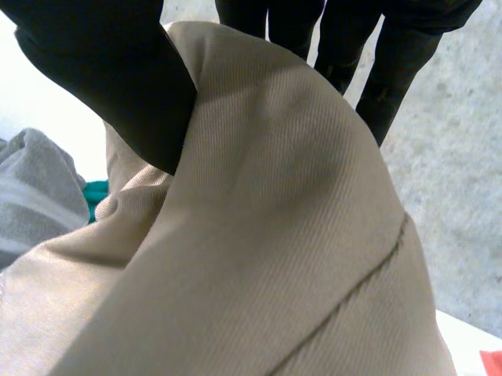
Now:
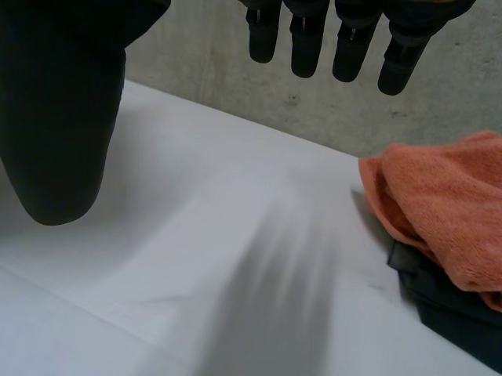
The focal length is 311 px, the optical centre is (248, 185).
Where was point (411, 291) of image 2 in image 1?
out of view
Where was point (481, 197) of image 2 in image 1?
out of view
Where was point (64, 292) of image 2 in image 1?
out of view
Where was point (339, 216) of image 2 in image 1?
out of view
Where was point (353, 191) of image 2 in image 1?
out of view
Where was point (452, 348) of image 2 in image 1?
out of view
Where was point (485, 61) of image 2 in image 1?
out of view
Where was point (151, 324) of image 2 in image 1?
out of view
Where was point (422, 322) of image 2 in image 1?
out of view
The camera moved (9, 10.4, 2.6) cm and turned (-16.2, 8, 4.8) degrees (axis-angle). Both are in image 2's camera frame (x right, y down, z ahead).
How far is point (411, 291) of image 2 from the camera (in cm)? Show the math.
Same point in image 1: out of view, so can't triangulate
Depth: about 30.0 cm
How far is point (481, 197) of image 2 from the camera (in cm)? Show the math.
Same point in image 1: out of view, so can't triangulate
Depth: about 27.8 cm
